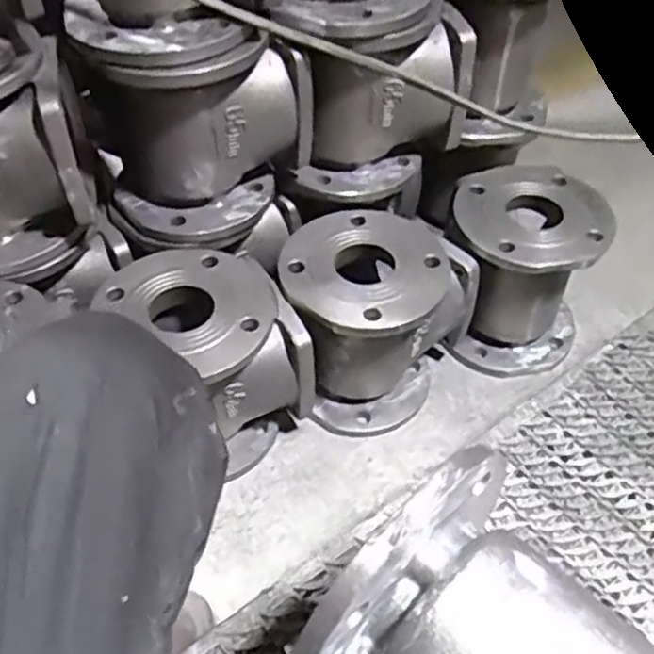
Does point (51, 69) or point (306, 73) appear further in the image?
point (306, 73)

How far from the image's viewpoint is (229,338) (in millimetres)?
683

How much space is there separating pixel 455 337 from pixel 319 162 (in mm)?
262

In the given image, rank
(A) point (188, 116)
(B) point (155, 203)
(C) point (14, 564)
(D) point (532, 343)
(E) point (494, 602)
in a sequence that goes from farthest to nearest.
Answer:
(D) point (532, 343) → (B) point (155, 203) → (A) point (188, 116) → (E) point (494, 602) → (C) point (14, 564)

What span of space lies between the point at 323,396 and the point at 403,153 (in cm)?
30.6

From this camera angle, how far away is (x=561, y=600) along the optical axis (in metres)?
0.345

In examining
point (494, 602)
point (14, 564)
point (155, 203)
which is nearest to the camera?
point (14, 564)

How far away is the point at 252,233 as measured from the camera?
0.838m

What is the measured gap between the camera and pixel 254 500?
0.773 metres

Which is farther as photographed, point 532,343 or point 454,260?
point 532,343

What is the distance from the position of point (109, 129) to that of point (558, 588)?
75.1cm

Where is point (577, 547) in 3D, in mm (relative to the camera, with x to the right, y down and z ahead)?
(191, 168, 534)

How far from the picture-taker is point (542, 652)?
1.075 feet

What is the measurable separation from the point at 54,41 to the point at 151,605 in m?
0.552

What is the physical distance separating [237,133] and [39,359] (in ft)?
1.447

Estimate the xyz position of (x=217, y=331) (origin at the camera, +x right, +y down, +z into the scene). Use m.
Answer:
(-0.108, 0.004, 0.688)

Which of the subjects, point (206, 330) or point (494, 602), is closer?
point (494, 602)

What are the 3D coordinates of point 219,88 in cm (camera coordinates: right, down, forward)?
(-10.2, -22.5, 66.0)

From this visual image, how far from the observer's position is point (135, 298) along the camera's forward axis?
2.323ft

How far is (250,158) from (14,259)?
265 millimetres

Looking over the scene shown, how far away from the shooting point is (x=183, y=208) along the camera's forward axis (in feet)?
2.492

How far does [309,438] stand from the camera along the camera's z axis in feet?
2.727

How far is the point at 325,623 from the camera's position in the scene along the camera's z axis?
1.084 ft
